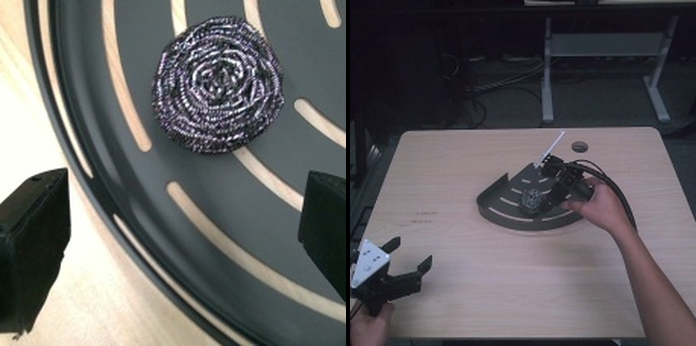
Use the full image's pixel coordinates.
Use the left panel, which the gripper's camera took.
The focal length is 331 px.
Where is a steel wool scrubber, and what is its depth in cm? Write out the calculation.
Location: (219, 82)
Opposite edges: (161, 123), (271, 50)
Size in the image = √((271 - 161)² + (123 - 50)²) = 132 px
Real size ≈ 5.7 cm
Distance from the camera = focal length · real size / size in the image = 331 · 5.7 / 132 = 14.3 cm
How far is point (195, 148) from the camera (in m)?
0.150
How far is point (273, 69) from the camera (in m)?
0.140
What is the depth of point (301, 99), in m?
0.175
